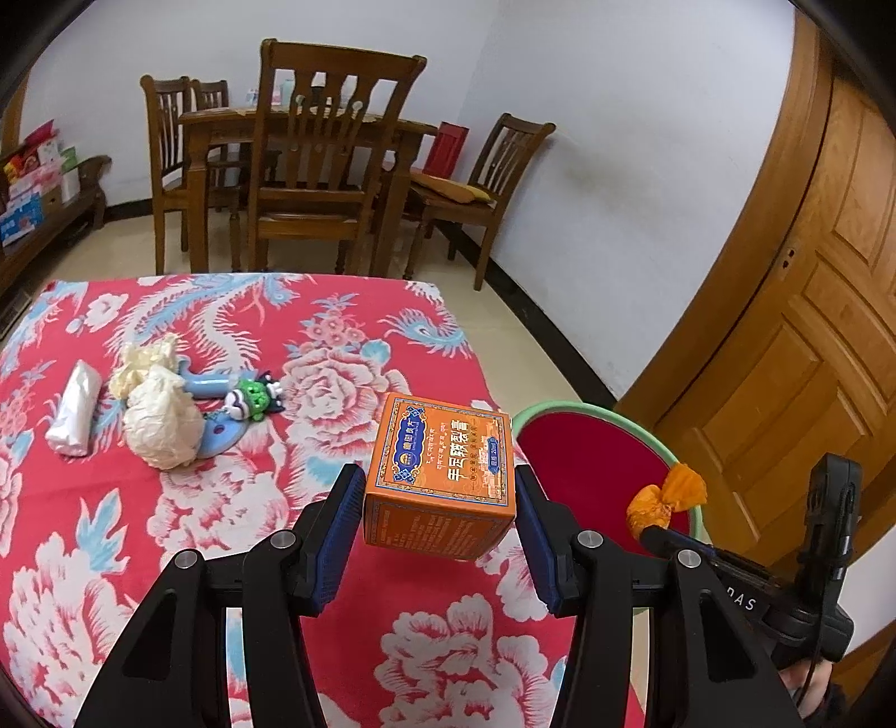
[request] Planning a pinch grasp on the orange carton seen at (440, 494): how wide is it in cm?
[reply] About 4.6 centimeters.
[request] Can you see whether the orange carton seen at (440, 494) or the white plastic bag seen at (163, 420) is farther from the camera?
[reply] The white plastic bag.
